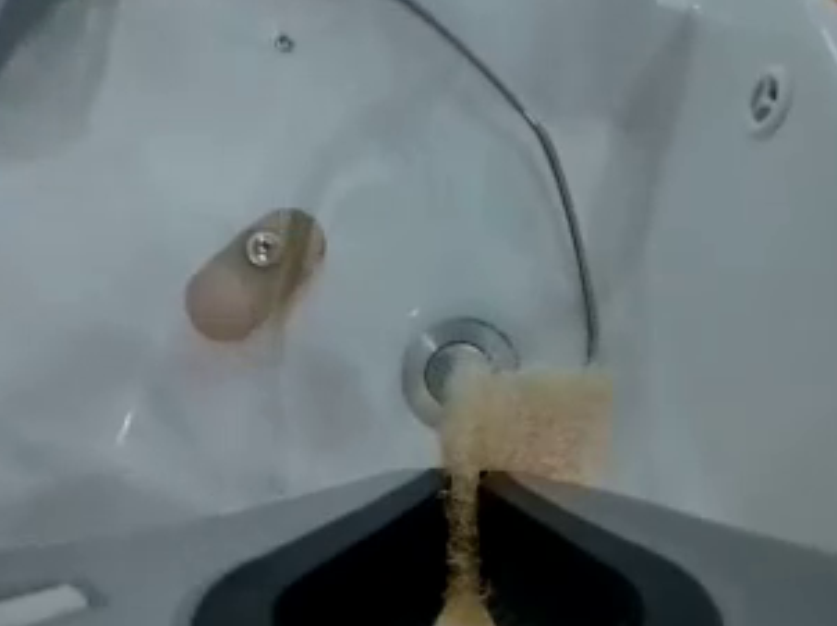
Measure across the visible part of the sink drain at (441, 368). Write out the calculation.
True size ≈ 5.6 cm
Opposite edges: (406, 394), (494, 330)
Apparent size = √((494 − 406)² + (394 − 330)²) = 109 px
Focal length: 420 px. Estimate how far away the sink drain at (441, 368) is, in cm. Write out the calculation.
Distance from the camera = focal length × true size / apparent size = 420 × 5.6 / 109 = 21.6 cm
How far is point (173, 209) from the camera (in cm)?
19.7
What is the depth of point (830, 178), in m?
0.093
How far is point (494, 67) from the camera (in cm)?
23.5
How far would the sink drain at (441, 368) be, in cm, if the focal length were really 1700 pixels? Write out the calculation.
Distance from the camera = focal length × true size / apparent size = 1700 × 5.6 / 109 = 87.3 cm
